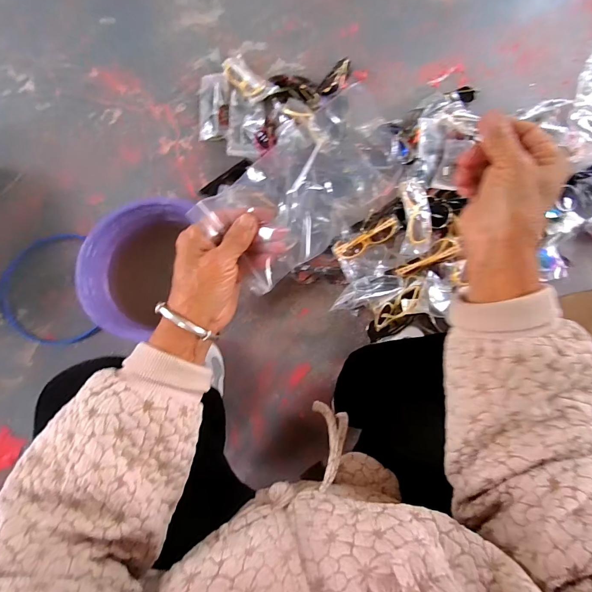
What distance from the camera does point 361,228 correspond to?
714 millimetres

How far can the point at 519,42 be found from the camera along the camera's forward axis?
899 millimetres

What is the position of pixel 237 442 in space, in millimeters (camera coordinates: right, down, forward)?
(-116, 291, 715)

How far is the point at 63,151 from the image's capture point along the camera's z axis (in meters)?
0.842

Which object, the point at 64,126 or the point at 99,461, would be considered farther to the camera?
the point at 64,126

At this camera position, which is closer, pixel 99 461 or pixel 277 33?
pixel 99 461

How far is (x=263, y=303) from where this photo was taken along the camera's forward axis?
2.518 ft

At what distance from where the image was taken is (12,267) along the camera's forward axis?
0.801 meters

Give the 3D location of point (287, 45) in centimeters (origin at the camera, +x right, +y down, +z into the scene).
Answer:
(-2.0, -69.9, 89.6)

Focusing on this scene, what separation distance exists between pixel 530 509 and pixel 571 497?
2.7 cm

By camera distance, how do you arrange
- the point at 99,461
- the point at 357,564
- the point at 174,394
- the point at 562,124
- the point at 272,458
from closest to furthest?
the point at 357,564 → the point at 99,461 → the point at 174,394 → the point at 272,458 → the point at 562,124

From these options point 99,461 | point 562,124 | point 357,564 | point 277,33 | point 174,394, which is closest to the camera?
point 357,564

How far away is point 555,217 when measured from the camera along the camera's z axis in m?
0.708

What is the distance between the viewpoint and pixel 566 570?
20.0 centimetres

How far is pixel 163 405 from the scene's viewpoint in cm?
26.1

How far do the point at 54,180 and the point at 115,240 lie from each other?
30.8 cm

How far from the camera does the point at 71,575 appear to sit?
232 millimetres

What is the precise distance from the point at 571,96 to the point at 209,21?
1.003 m

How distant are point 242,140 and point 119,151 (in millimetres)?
312

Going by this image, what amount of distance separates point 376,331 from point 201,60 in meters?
0.853

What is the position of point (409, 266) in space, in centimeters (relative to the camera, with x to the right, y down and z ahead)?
(25.8, -7.1, 75.0)

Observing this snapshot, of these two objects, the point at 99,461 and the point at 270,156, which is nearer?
the point at 99,461

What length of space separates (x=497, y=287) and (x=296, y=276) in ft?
1.722
